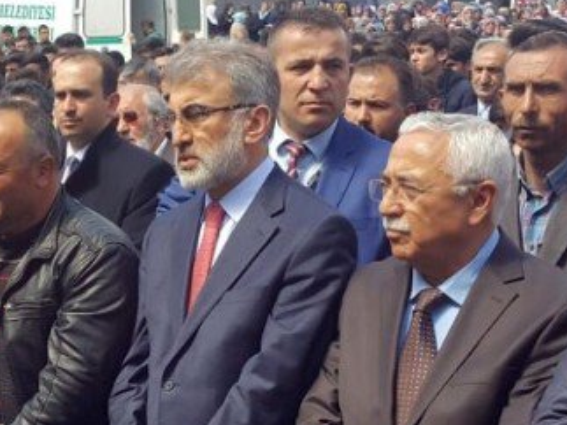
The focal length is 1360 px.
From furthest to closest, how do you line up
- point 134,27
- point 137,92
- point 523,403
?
1. point 134,27
2. point 137,92
3. point 523,403

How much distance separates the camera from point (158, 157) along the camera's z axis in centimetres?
551

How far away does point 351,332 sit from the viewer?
3433mm

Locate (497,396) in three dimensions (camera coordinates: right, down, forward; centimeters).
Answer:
(48, 42, 325)

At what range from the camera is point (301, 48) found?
495 centimetres

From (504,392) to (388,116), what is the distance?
8.83 feet

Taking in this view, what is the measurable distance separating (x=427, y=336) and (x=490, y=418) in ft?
0.83

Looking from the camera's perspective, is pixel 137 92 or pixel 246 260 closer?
pixel 246 260

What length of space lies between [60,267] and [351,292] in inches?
33.6

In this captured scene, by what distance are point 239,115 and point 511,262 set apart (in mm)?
877

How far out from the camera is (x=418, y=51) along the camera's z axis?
1018 cm

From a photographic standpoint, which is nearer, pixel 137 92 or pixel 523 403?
pixel 523 403

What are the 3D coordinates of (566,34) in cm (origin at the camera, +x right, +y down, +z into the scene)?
(98, -63, 508)

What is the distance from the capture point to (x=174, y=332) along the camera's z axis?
365 cm

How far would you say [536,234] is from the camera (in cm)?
453

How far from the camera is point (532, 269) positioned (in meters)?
3.37

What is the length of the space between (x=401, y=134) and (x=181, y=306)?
741 mm

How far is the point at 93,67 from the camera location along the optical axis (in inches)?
231

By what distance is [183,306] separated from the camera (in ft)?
12.1

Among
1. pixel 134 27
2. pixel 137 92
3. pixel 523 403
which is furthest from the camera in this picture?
pixel 134 27

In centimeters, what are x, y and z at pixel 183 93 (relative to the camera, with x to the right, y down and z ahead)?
(-28, -34, 387)

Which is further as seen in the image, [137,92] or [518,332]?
[137,92]

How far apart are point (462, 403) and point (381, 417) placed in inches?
7.8
